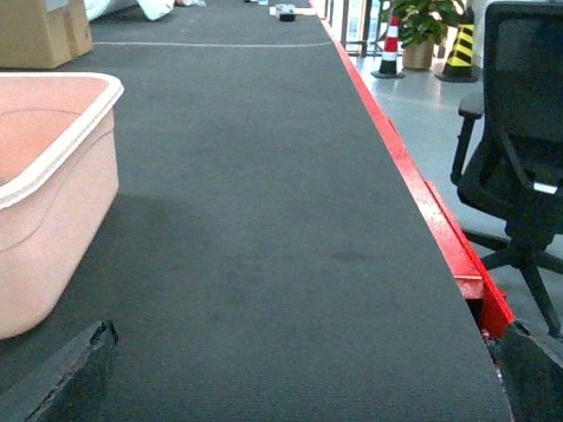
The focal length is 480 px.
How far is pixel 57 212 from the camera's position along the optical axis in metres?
0.38

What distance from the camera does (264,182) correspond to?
65.5 cm

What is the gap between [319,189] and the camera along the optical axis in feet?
2.10

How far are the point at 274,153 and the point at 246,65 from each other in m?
0.59

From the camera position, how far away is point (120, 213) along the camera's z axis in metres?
0.57

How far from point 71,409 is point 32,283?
31.5cm

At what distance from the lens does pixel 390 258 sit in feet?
1.63

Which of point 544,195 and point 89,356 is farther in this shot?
point 544,195

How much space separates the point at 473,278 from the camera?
0.49 meters

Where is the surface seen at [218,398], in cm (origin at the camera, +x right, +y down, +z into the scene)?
(-4.7, 14.0, 34.5)

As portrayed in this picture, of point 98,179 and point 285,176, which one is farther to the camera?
point 285,176

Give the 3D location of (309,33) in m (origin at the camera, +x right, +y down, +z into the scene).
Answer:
(0.097, -0.633, 1.715)

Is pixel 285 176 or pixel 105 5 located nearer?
pixel 285 176

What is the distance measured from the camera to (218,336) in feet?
1.29

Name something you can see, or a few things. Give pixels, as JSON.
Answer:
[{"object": "black office chair", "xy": [549, 111]}]

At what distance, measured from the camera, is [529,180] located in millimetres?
1369

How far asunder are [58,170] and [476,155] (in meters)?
1.34

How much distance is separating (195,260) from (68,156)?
171 mm
